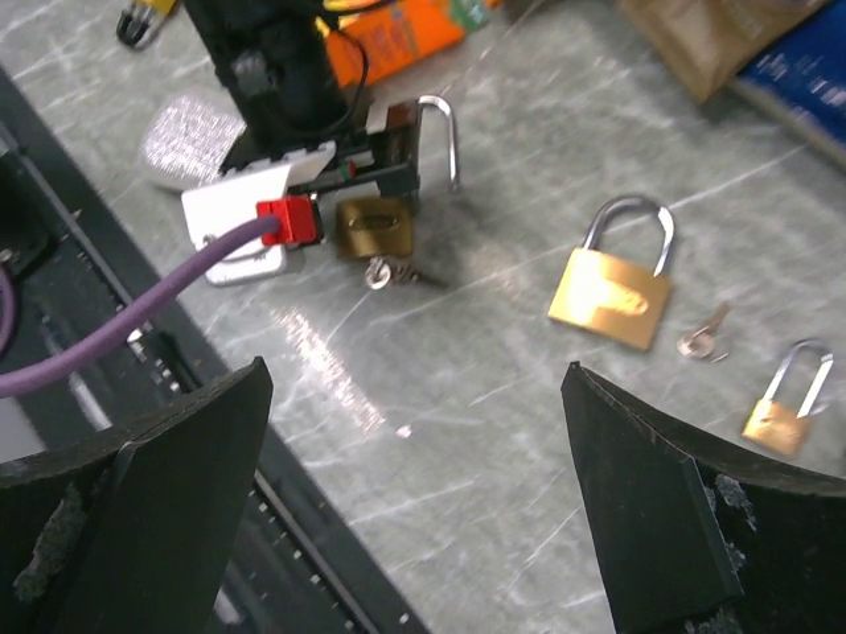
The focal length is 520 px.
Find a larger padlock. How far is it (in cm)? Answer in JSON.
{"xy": [611, 297], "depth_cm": 33.7}
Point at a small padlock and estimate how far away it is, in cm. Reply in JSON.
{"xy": [780, 408], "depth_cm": 31.3}
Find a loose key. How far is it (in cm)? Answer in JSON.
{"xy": [701, 342], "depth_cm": 33.6}
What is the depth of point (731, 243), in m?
0.343
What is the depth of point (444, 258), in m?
0.379
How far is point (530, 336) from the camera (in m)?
0.358
